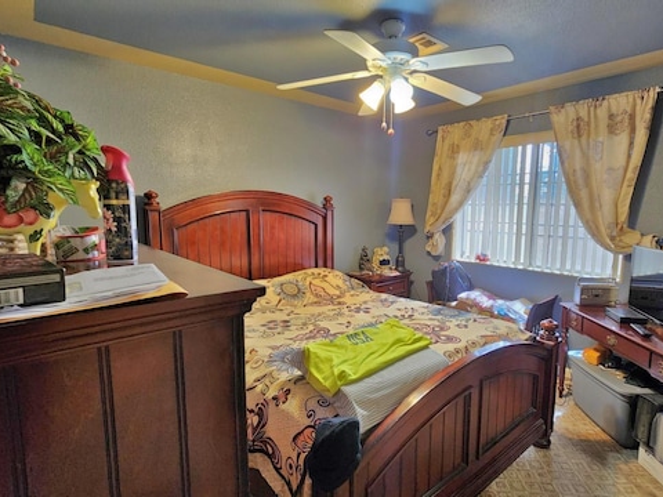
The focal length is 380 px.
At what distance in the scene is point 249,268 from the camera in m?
3.26

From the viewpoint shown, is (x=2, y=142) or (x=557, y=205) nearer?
(x=2, y=142)

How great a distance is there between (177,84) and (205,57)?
0.40 meters

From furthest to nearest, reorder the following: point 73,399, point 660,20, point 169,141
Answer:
point 169,141 > point 660,20 > point 73,399

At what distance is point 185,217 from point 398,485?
2.34 meters

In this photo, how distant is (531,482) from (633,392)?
85 centimetres

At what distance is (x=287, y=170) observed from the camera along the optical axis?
11.3 ft

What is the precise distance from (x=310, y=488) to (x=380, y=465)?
10.1 inches

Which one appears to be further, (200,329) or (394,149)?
(394,149)

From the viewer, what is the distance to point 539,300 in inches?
124

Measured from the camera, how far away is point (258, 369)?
5.52 feet

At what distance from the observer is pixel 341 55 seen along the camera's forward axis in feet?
8.07

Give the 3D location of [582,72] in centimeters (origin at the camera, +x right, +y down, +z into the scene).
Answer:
(181, -127, 255)

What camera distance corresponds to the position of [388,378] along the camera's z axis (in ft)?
4.81

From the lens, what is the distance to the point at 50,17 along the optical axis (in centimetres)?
214

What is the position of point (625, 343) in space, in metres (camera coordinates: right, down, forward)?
(1.73, 0.56, 2.06)

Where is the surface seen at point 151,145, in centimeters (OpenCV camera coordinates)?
(-127, -74, 281)

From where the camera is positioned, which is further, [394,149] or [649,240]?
[394,149]

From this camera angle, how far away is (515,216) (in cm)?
330

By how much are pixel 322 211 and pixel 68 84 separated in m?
2.06

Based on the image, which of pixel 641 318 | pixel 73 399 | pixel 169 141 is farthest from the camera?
pixel 169 141

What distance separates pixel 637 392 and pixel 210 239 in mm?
3068

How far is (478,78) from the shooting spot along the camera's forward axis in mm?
2781
